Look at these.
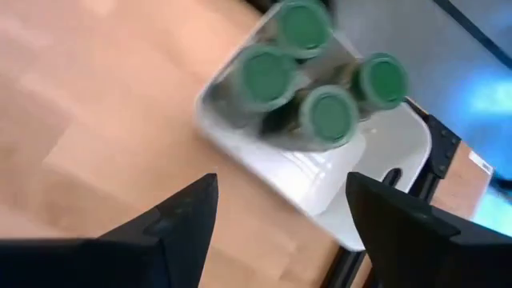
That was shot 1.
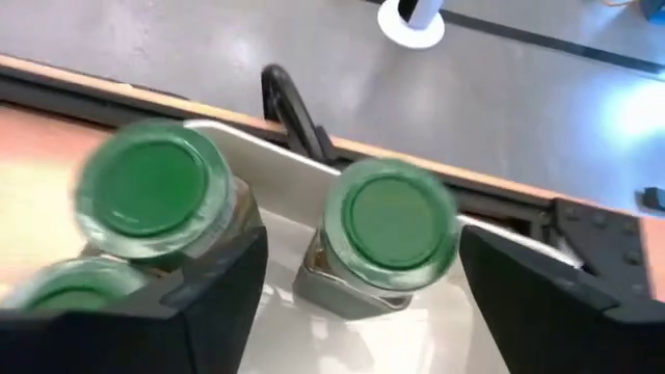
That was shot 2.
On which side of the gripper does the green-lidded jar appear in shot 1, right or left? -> right
